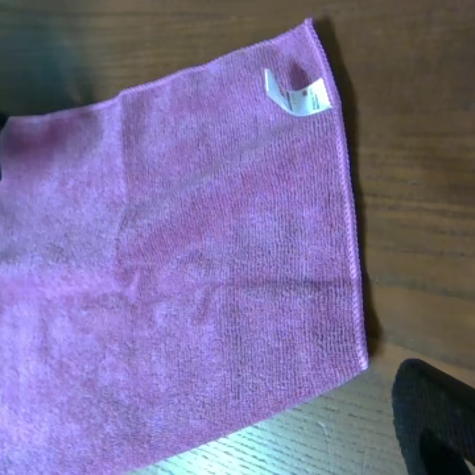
**Which horizontal direction must the mauve cloth at (164, 318) itself travel to be centred in the picture?**
right

**Ignoring horizontal offset, is the mauve cloth at (164, 318) down or up from the small white tag at (301, 103) in the frame?**
down

**Which direction should the gripper move sideways to line up with the small white tag at (301, 103)?**
right

